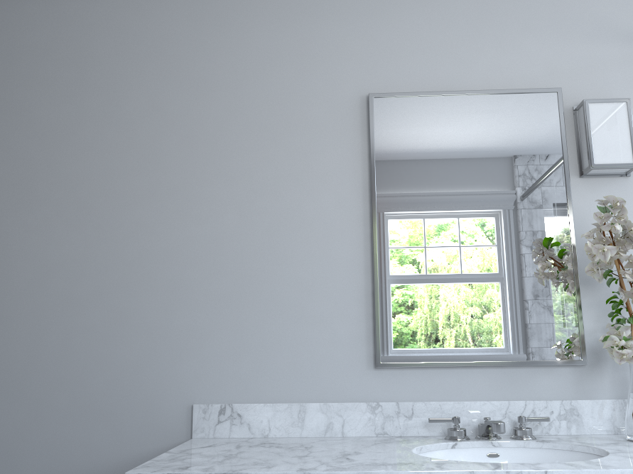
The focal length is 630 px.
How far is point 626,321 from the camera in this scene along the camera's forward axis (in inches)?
79.7

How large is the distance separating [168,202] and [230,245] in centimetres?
28

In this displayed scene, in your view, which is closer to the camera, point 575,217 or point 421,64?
point 575,217

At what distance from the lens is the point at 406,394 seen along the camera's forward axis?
2109mm

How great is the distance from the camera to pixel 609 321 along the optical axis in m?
2.11

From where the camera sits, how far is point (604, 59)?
228 centimetres

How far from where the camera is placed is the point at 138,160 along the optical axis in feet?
7.62

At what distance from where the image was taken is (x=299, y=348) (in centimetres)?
216

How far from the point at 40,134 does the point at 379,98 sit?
127cm

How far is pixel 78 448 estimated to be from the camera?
214cm

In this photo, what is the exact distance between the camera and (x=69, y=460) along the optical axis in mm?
2141

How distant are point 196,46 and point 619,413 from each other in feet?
6.47

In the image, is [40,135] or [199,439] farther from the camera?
[40,135]

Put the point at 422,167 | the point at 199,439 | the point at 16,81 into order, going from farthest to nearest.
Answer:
the point at 16,81, the point at 422,167, the point at 199,439

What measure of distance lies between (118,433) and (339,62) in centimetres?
153

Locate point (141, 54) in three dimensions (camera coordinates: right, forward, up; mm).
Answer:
(-667, 2400, 696)

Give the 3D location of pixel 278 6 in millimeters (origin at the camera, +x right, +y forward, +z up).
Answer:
(-147, 2402, 885)

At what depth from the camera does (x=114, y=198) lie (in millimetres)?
2300

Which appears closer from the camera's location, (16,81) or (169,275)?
(169,275)

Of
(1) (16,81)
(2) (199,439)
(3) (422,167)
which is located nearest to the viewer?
(2) (199,439)

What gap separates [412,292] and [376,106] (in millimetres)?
685

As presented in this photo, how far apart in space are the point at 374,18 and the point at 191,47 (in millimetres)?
701

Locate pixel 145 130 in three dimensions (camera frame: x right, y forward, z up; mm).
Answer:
(-631, 2342, 394)
